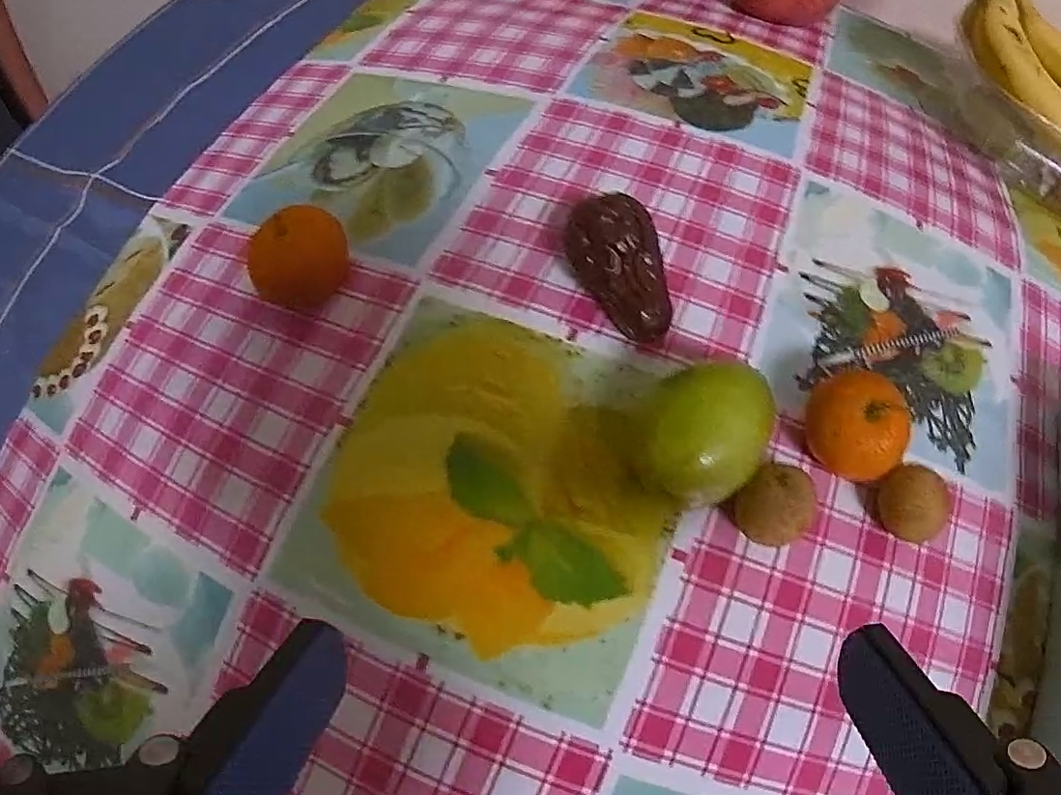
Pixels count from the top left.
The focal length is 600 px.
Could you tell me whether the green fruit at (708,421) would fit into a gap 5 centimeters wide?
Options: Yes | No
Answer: Yes
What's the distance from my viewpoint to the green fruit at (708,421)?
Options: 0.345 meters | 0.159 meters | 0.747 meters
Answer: 0.159 meters
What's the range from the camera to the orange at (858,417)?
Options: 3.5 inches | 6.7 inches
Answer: 6.7 inches
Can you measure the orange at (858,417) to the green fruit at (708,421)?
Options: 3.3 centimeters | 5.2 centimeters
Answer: 5.2 centimeters
